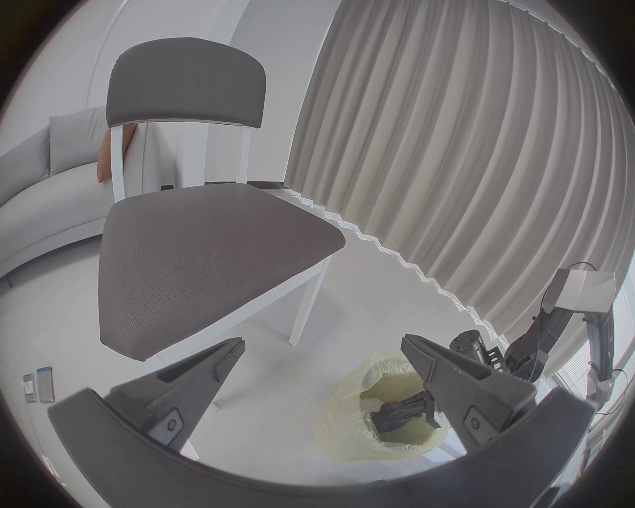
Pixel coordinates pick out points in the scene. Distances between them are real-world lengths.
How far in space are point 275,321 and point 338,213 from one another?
53.45 inches

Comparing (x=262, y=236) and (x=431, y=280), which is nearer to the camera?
(x=262, y=236)

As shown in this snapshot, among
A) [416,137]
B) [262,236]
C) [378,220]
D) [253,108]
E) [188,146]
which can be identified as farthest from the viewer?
[378,220]

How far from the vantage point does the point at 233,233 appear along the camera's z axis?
0.237 m

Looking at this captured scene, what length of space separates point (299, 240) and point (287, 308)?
0.497 metres

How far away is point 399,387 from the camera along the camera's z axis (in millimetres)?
367

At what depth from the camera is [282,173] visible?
6.579 ft

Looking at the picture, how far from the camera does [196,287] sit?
14.6cm

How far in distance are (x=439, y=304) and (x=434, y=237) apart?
0.502 m

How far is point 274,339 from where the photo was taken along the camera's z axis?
561mm

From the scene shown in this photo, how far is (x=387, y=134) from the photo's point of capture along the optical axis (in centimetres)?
117.3

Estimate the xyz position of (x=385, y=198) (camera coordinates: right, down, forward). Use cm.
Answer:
(55.8, -47.1, 132.3)

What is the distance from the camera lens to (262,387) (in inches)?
16.48

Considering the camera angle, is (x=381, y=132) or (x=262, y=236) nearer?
(x=262, y=236)

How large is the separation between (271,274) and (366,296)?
786mm

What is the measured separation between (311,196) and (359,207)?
0.632 m

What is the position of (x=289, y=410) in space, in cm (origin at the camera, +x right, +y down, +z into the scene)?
(-8.3, 44.6, 38.2)

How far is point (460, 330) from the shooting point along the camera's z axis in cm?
83.2

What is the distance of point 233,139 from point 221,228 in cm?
168.8

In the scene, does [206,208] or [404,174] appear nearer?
[206,208]

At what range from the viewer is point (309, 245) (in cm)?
27.2

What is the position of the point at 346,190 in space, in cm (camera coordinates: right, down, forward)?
(27.6, -62.9, 159.9)

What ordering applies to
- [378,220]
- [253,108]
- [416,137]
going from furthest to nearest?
[378,220] > [416,137] > [253,108]
